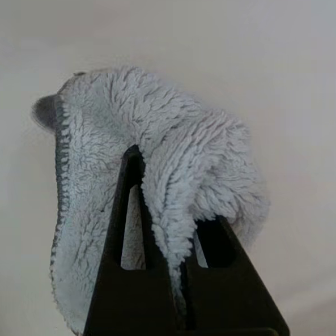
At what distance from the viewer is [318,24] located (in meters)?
0.280

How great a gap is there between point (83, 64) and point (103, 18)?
38 mm

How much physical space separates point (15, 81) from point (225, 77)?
15.7 cm

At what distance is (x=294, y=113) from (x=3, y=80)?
218mm

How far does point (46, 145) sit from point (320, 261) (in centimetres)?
22.1

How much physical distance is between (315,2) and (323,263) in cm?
19.3

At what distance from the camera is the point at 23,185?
0.266m

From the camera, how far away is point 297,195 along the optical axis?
0.278 metres

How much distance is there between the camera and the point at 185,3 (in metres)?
0.274

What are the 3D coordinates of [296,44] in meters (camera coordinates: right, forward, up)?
(0.093, 0.279, 0.091)

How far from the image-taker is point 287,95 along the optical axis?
10.94 inches

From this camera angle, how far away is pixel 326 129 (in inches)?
11.00

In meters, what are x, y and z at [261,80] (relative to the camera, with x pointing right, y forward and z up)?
(0.068, 0.277, 0.065)

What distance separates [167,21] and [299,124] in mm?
124

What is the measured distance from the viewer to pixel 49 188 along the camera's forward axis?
0.268 meters

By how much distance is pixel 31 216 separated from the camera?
267 millimetres

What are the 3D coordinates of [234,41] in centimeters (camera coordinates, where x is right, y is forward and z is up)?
(4.8, 27.6, 9.4)

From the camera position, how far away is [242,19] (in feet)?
0.908
